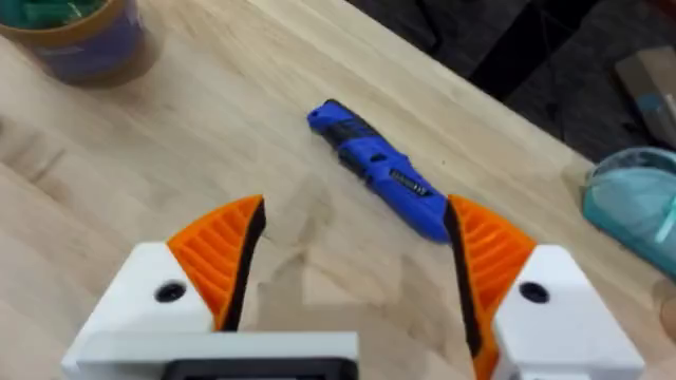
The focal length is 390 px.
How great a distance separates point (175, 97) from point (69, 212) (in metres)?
0.17

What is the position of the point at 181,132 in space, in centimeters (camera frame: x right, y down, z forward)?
(-18.7, -6.1, 44.8)

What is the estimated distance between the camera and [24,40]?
0.36 metres

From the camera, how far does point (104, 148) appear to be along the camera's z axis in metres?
0.43

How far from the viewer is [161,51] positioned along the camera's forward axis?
0.48 m

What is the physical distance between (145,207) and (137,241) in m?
0.04

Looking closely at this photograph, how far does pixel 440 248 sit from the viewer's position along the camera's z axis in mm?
459

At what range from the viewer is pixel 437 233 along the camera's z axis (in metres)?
0.42

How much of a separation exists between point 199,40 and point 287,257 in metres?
0.30

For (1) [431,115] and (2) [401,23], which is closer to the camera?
(1) [431,115]

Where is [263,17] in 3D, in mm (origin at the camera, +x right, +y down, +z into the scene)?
(-105, -223, 515)

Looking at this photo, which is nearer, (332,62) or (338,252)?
(338,252)

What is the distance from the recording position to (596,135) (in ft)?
5.44

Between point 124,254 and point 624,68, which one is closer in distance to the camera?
point 124,254

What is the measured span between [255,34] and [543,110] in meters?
1.53

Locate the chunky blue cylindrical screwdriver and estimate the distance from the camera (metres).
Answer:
(377, 170), 0.431 metres

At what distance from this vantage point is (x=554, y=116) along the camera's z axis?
5.472 feet

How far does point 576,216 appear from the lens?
1.661ft
